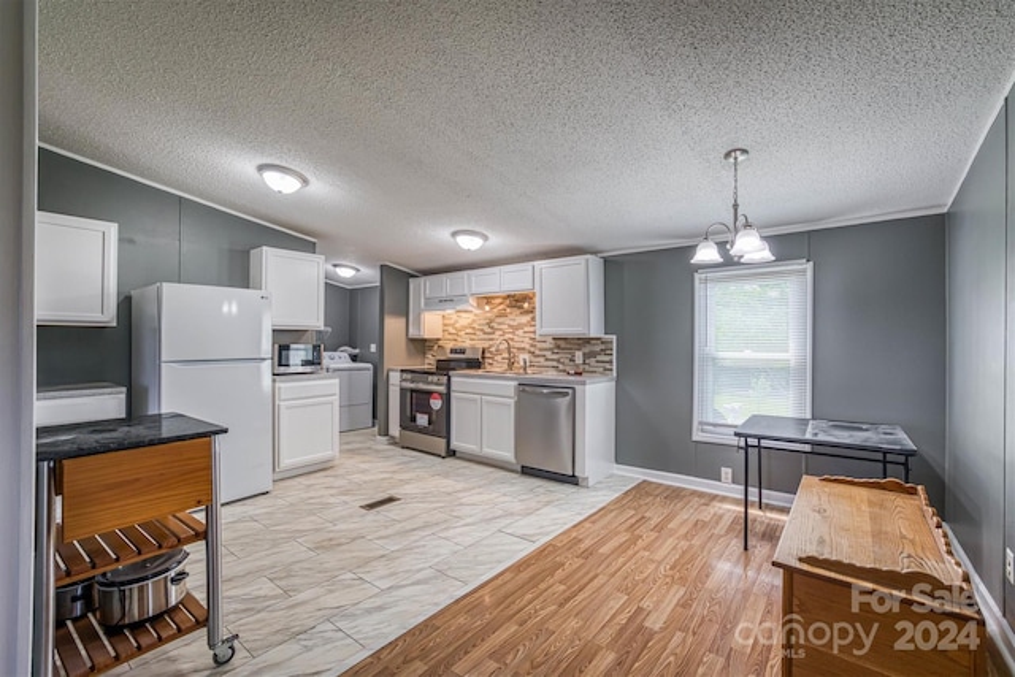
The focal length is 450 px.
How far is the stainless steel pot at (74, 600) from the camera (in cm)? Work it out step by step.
Opposite edges: (74, 582), (74, 619)
Physical size ≈ 14.6 cm
Size in pixels = 619 - 582 = 37 px
Depth = focal length × physical size / size in pixels = 450 × 14.6 / 37 = 177.6 cm
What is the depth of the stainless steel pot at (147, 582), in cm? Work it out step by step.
Opposite edges: (95, 605), (189, 576)
Physical size ≈ 38.6 cm
Size in pixels = √((189 - 95)² + (605 - 576)²) = 98 px
Depth = focal length × physical size / size in pixels = 450 × 38.6 / 98 = 177.2 cm
